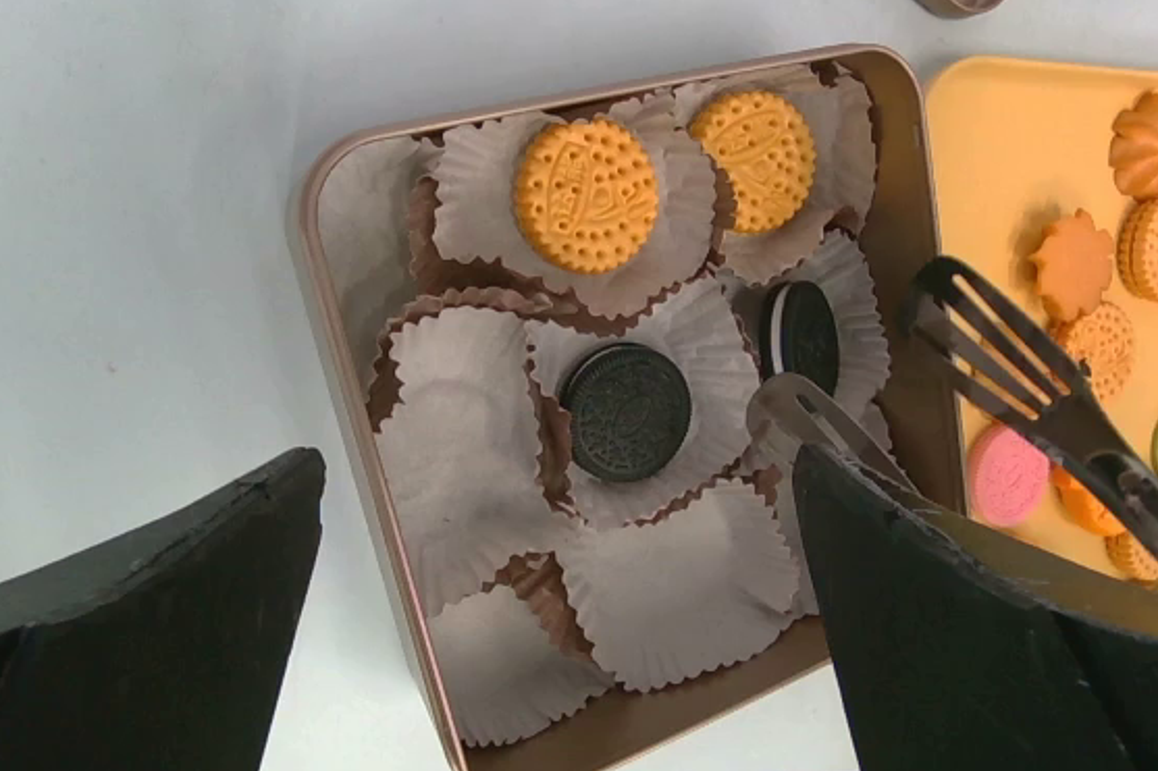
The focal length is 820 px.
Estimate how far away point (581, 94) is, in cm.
21.1
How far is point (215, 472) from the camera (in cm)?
23.3
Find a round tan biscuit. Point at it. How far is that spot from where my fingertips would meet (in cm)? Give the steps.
Where the fingertips would meet: at (556, 464), depth ≈ 14.9 cm
Round tan biscuit: at (755, 134), depth ≈ 26.8 cm
Forward = object depth - fingertip depth = 26.8 - 14.9 = 11.9 cm
Right of the fingertips ≈ 6.5 cm
Down from the fingertips ≈ -9.5 cm
Distance = √(forward² + right² + down²) = √(11.9² + 6.5² + (-9.5)²) = 16.6 cm
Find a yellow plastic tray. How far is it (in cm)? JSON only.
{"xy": [1019, 127], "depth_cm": 33.0}
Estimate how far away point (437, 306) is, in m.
0.231
